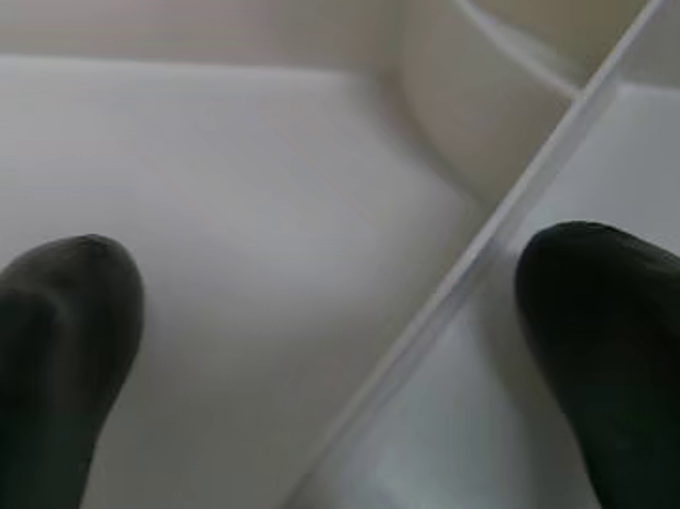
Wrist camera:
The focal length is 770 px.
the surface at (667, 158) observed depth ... 11.4 cm
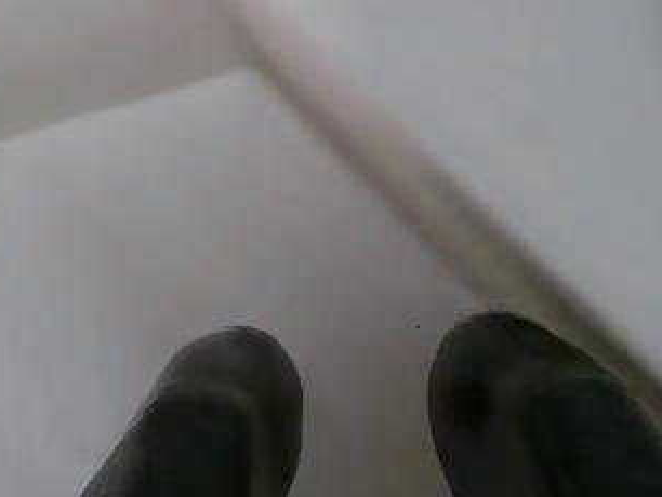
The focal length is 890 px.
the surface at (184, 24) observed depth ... 14.0 cm
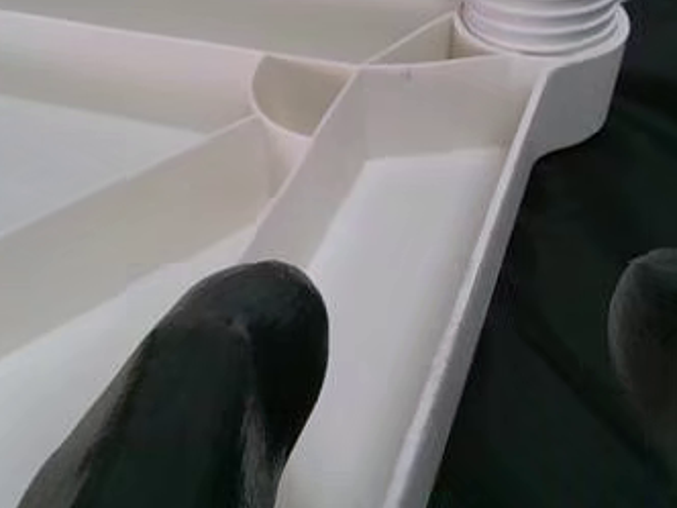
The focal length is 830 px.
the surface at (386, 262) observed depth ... 20.4 cm
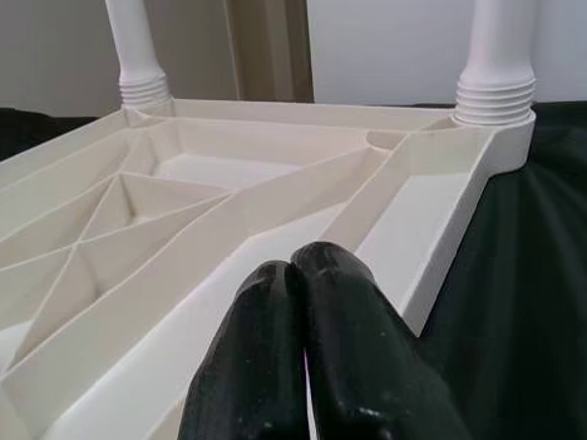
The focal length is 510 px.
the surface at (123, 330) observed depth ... 22.8 cm
